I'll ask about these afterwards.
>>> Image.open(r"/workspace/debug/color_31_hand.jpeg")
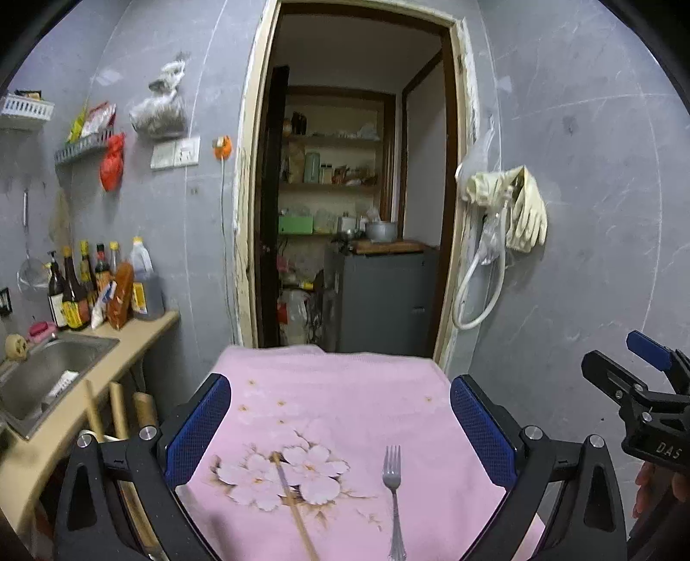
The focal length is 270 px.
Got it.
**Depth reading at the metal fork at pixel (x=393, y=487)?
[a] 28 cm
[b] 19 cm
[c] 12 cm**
a

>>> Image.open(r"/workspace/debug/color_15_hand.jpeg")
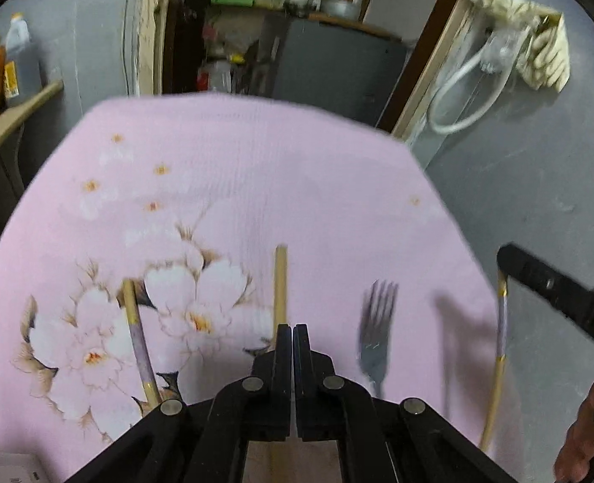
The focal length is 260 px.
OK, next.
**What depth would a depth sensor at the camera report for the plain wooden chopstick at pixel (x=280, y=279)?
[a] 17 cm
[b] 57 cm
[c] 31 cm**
a

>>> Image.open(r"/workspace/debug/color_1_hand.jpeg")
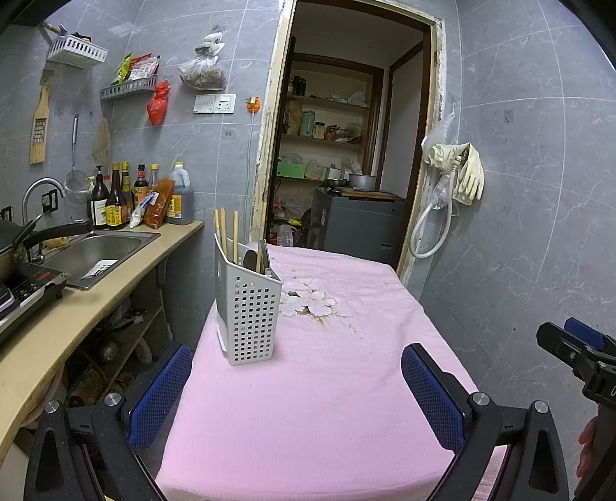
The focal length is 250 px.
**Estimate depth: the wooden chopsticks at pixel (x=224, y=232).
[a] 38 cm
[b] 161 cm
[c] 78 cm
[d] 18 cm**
a

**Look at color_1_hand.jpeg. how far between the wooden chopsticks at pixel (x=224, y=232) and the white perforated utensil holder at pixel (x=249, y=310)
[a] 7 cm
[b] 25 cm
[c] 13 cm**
c

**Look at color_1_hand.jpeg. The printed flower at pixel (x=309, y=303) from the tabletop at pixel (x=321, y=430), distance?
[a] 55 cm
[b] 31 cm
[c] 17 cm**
b

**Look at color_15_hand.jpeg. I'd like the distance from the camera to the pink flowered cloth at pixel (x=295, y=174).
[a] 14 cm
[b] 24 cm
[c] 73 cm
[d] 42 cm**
b

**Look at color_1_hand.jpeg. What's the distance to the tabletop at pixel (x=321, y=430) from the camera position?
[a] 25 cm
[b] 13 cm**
a

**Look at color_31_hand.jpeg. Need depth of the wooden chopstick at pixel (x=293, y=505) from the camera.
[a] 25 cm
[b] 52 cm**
a

